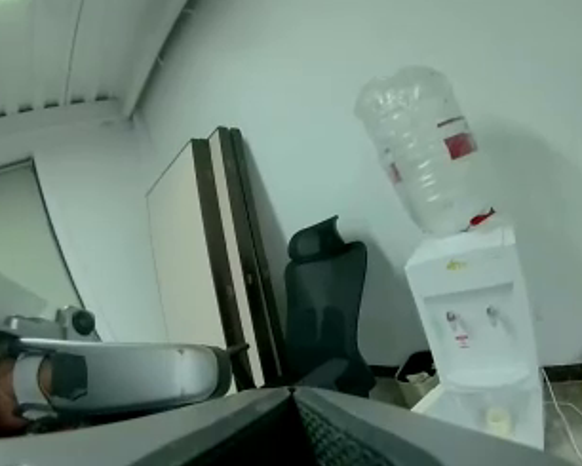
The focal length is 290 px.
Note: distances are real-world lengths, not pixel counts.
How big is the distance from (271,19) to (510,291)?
161.4 centimetres

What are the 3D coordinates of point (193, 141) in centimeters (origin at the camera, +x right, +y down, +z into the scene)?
(-55.3, -52.0, 155.2)

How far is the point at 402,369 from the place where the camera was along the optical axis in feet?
3.921

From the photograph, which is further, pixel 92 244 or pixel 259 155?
pixel 92 244

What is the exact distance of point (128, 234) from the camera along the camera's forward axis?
2.319 m

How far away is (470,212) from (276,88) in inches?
46.63

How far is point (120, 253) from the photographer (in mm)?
2242

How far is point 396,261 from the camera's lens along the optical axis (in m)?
1.261

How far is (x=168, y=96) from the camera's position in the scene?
2099mm

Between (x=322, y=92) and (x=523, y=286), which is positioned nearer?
(x=523, y=286)

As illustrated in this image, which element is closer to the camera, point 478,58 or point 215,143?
point 478,58

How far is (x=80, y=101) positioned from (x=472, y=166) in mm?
3181

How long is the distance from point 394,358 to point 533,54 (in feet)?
4.717

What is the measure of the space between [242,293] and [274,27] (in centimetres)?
140.6

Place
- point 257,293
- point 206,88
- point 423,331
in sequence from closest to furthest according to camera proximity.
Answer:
point 423,331, point 257,293, point 206,88

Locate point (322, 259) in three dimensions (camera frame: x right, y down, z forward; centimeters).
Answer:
(13.7, 11.6, 124.6)

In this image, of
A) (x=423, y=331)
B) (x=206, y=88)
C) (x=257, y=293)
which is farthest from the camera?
(x=206, y=88)

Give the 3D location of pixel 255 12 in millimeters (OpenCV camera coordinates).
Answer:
(-196, -1234, 1387)

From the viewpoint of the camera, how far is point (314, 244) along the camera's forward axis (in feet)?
4.187

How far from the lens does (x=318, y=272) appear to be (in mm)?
1240

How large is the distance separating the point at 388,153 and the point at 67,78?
107.05 inches

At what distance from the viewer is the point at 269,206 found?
169.2 centimetres

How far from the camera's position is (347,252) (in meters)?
1.162
